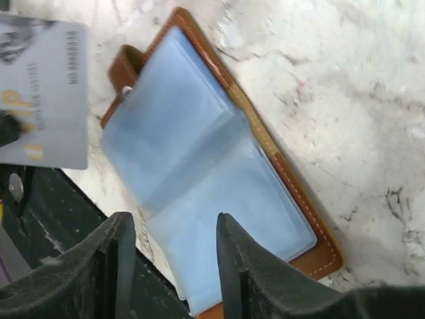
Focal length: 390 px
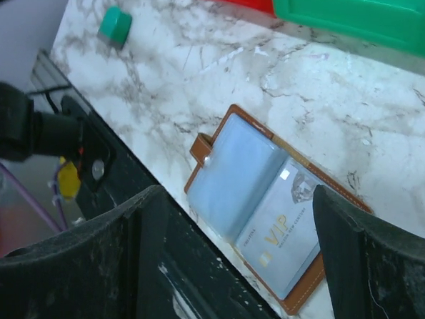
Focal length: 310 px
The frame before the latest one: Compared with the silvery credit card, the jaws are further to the right in the image.
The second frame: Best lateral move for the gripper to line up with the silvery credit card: right.
